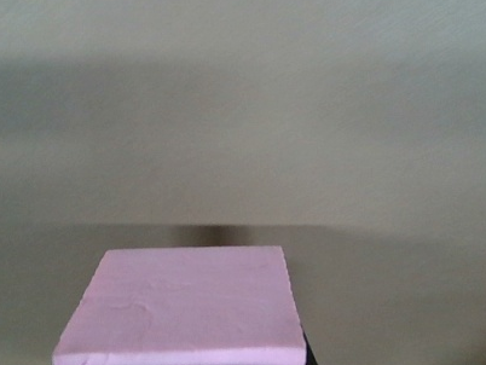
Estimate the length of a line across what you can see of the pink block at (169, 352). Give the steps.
Real size ≈ 6.1 cm
Opposite edges: (55, 352), (305, 352)
Apparent size = 305 - 55 = 250 px
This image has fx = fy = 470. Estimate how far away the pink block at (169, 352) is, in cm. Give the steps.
Distance = focal length · real size / apparent size = 470 · 6.1 / 250 = 11.5 cm
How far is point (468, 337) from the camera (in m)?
0.20
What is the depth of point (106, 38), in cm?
18.5
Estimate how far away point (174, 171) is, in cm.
19.8
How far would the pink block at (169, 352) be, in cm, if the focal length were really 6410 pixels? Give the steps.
Distance = focal length · real size / apparent size = 6410 · 6.1 / 250 = 156.4 cm
